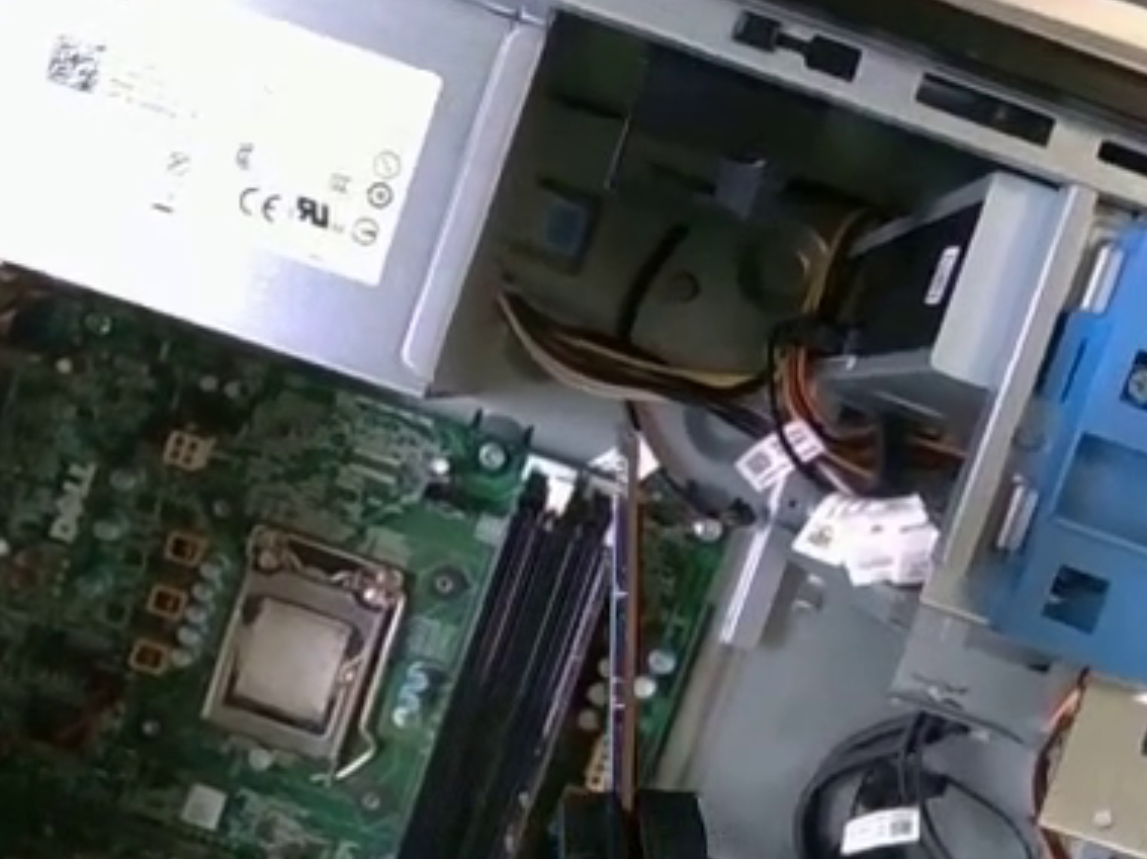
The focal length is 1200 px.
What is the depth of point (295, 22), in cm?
23.2
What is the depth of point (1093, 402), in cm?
22.4
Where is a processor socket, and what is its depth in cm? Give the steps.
Position in the image: (298, 672)
Edges: (282, 747), (335, 551)
Span in the image = √((335 − 282)² + (747 − 551)²) = 203 px
Physical span ≈ 6.5 cm
Distance from the camera = focal length × physical span / span in the image = 1200 × 6.5 / 203 = 38.4 cm
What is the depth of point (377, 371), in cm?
23.7
